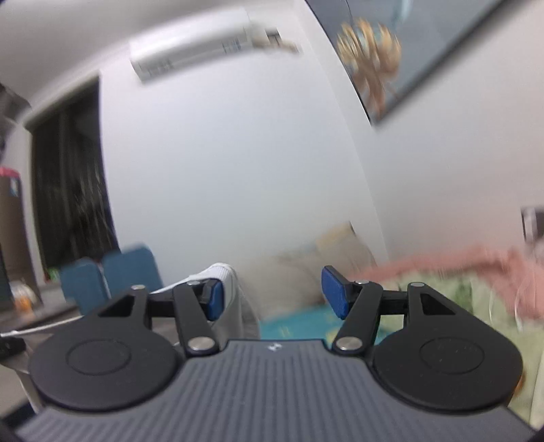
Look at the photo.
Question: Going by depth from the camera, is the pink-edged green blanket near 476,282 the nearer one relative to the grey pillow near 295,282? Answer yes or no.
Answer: yes

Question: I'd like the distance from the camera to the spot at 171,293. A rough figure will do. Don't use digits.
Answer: nine centimetres

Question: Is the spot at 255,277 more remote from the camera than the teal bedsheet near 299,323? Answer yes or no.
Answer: yes

